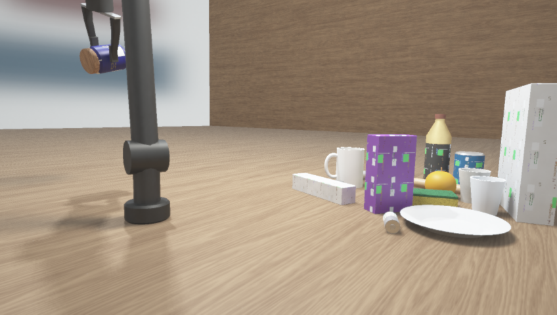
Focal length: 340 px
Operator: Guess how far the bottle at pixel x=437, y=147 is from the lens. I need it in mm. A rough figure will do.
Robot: 1007 millimeters or so.
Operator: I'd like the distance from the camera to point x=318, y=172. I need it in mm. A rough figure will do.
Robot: Its depth is about 1235 millimeters.
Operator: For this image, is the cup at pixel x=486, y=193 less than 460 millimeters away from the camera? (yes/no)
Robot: no
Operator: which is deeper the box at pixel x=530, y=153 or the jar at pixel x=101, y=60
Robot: That's the jar.
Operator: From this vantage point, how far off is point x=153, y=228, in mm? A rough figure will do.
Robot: Around 605 millimeters.
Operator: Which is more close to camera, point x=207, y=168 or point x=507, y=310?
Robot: point x=507, y=310
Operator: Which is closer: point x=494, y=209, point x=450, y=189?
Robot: Point x=494, y=209, I think.
